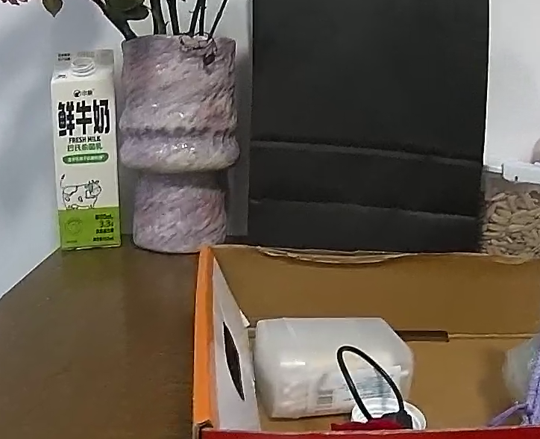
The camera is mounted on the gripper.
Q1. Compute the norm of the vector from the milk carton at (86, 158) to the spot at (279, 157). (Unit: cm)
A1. 21.8

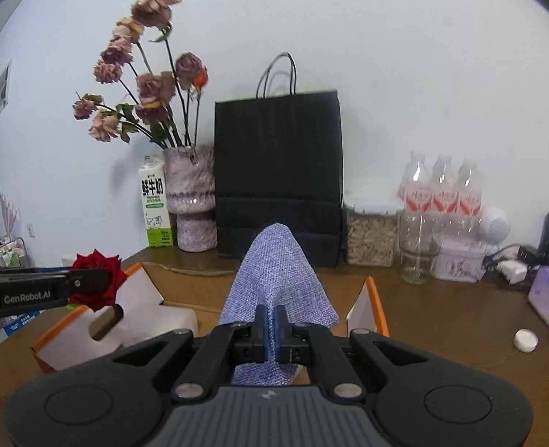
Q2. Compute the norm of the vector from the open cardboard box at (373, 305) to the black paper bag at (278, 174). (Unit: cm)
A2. 31.7

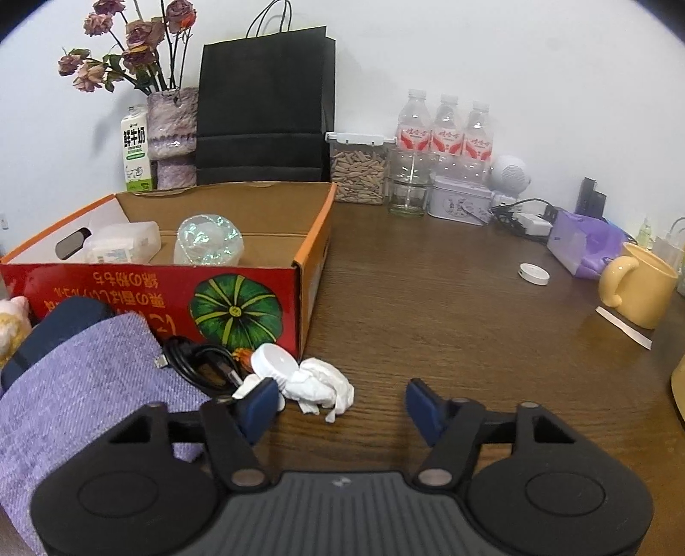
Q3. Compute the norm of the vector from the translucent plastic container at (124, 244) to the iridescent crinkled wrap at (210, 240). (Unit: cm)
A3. 13.3

